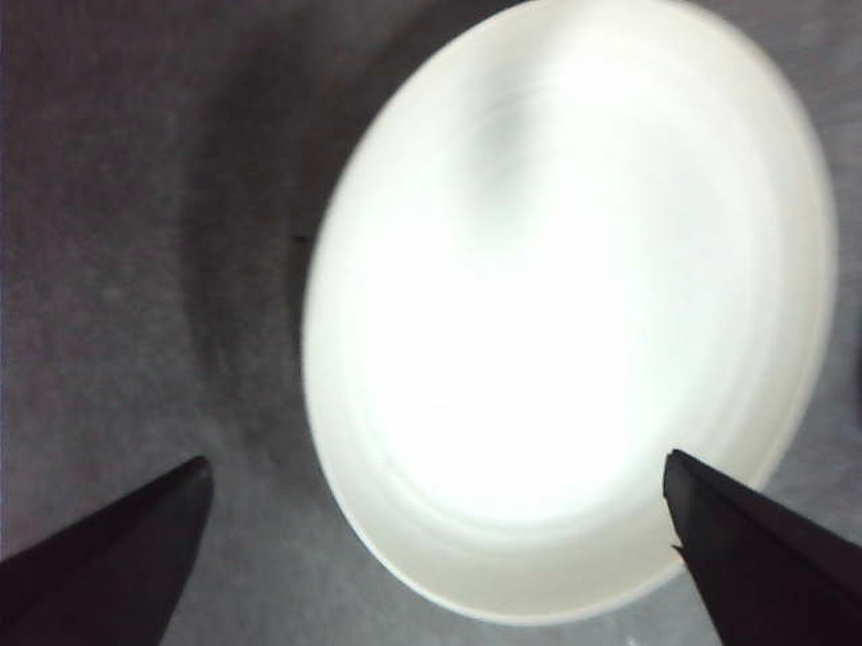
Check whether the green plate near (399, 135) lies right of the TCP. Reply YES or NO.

No green plate in view

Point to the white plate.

(566, 308)

